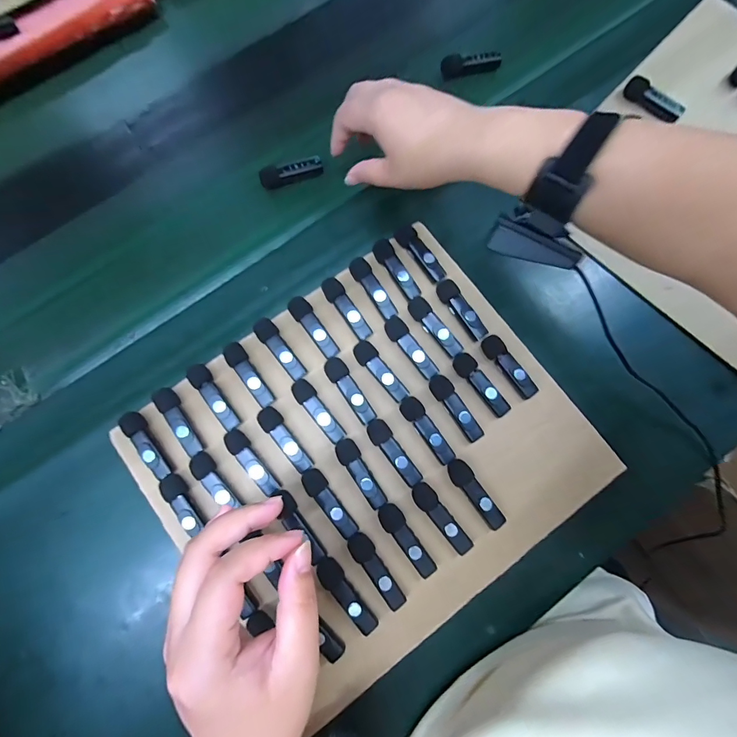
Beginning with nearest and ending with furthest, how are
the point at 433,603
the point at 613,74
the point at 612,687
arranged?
the point at 612,687 → the point at 433,603 → the point at 613,74

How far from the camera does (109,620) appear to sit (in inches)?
12.96

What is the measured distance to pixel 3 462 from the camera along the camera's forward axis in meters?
0.341

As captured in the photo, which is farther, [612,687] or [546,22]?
[546,22]

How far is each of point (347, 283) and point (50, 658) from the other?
40.2cm

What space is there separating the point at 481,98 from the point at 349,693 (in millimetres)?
586

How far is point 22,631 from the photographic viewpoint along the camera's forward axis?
312 millimetres

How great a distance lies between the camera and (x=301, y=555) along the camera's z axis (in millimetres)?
199

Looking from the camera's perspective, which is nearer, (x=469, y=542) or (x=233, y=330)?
(x=469, y=542)

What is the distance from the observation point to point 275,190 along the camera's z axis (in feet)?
1.296

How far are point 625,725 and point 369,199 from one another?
0.407 m

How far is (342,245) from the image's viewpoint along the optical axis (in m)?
0.370

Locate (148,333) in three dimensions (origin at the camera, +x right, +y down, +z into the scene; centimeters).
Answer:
(-21.2, -3.4, 36.3)

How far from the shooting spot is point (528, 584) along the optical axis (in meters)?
0.319

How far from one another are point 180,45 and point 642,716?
747mm

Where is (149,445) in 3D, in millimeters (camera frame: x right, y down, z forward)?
(-185, 65, 319)

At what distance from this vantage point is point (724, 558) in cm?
49.4

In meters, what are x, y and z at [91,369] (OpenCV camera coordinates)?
(-0.265, 0.001, 0.360)

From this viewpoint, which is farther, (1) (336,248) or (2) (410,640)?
(1) (336,248)

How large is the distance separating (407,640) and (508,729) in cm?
10.4

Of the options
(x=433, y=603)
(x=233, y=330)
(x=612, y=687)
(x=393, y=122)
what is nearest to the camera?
(x=612, y=687)

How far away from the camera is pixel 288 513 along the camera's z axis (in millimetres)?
317

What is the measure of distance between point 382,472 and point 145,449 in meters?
0.203
